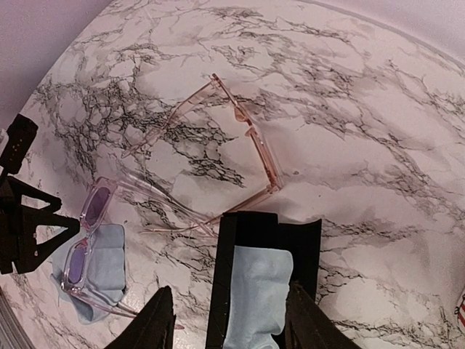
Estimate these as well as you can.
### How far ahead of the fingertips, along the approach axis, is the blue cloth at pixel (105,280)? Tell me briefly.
About 11 centimetres.

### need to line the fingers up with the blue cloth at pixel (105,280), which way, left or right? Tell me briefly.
The answer is left.

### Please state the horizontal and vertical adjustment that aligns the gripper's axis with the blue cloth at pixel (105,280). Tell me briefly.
Move the gripper 14 centimetres left and 14 centimetres down.

